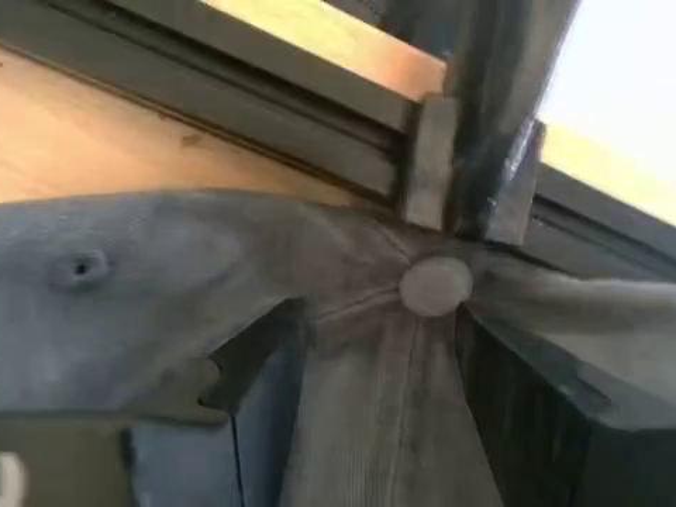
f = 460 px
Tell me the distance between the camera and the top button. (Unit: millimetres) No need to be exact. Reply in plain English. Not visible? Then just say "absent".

The distance between the lens and the top button is 116 mm.

